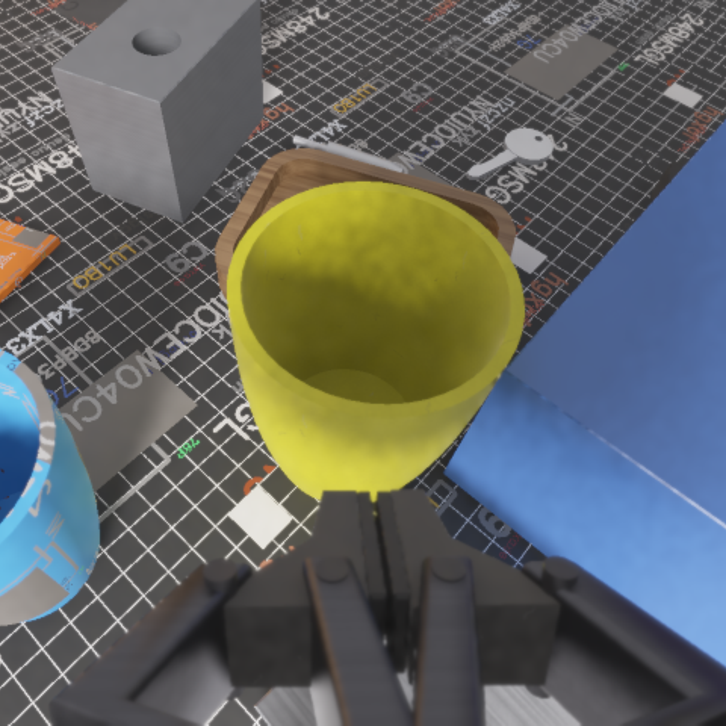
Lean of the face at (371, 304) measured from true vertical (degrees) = 7°
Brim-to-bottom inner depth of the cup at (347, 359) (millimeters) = 80 millimeters
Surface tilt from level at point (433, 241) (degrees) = 89°
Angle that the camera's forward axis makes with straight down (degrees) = 32°
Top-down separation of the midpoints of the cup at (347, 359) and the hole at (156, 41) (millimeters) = 158 millimeters
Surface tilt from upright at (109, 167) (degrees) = 0°
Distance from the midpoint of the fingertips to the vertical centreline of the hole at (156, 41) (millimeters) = 213 millimeters
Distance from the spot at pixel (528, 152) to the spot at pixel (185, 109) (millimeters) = 167 millimeters
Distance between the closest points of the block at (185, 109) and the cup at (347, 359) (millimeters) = 88 millimeters
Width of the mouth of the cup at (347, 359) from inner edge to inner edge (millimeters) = 65 millimeters
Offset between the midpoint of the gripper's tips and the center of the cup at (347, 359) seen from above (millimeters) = 62 millimeters
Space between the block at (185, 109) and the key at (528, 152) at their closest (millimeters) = 106 millimeters
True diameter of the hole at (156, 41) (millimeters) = 19 millimeters
